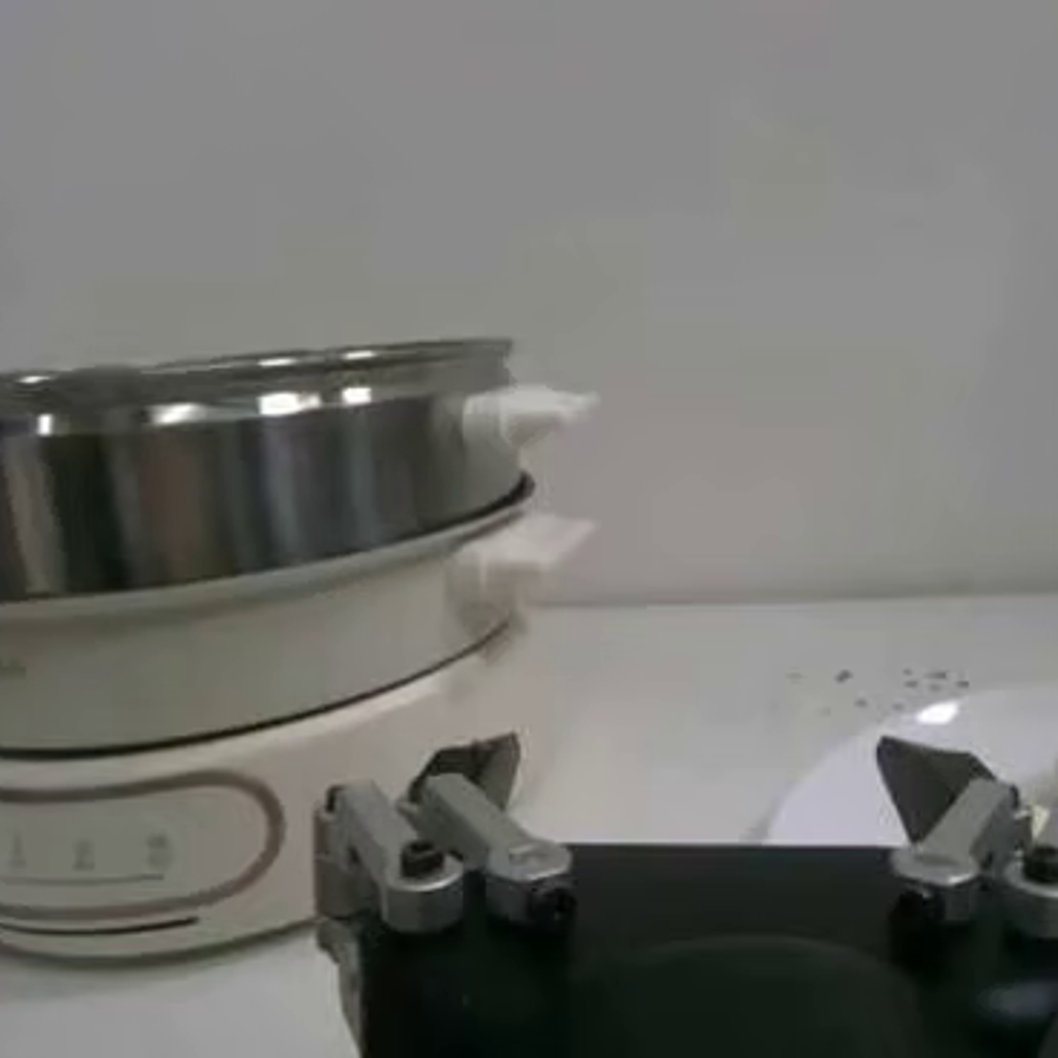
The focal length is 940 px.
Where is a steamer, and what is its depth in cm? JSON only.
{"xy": [191, 587], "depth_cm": 31.0}
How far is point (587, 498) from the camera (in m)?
0.75
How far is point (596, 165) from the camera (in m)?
0.69
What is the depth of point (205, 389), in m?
0.31
